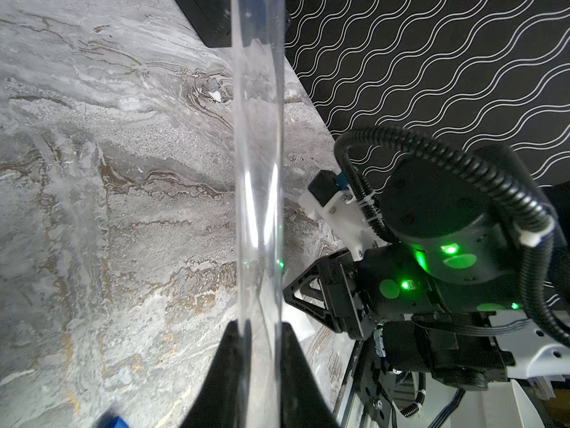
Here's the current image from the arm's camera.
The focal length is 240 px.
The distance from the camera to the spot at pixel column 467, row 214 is 0.14m.
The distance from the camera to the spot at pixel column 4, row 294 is 0.13m.
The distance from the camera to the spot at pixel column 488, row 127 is 0.48m.
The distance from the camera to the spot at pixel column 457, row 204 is 0.14m.
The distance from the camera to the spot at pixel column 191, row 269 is 0.23m.
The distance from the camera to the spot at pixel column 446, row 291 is 0.18m.
